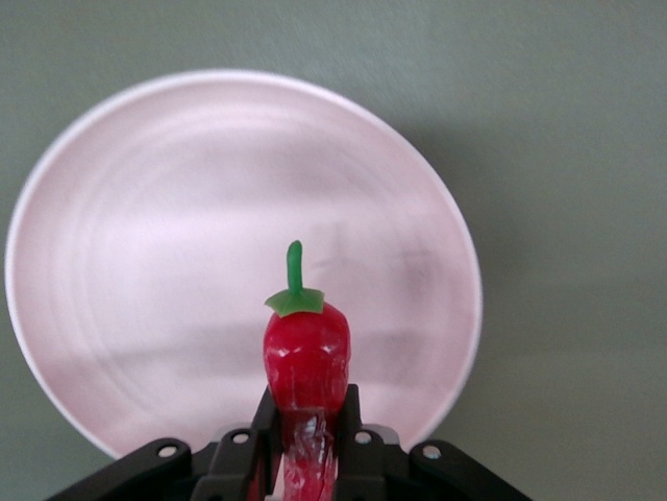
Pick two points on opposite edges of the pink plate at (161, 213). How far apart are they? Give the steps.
True span ~ 18.7 cm
Edge pixels: (7, 268), (474, 253)
Span in pixels = sqrt((474 - 7)**2 + (268 - 253)**2) = 467 px
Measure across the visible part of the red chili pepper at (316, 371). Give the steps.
True span ~ 2.6 cm
Edge pixels: (266, 371), (347, 371)
Span in pixels = 347 - 266 = 81 px
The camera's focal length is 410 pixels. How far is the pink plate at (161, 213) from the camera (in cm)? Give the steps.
Depth = focal length * true span / span in pixels = 410 * 18.7 / 467 = 16.4 cm
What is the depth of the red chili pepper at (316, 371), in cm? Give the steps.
Depth = focal length * true span / span in pixels = 410 * 2.6 / 81 = 13.2 cm
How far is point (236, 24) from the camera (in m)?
0.157
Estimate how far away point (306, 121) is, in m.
0.156
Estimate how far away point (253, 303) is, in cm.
18.6
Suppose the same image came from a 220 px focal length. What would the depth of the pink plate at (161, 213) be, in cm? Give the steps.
Depth = focal length * true span / span in pixels = 220 * 18.7 / 467 = 8.8 cm
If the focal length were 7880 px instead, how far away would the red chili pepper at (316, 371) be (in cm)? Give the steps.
Depth = focal length * true span / span in pixels = 7880 * 2.6 / 81 = 252.9 cm
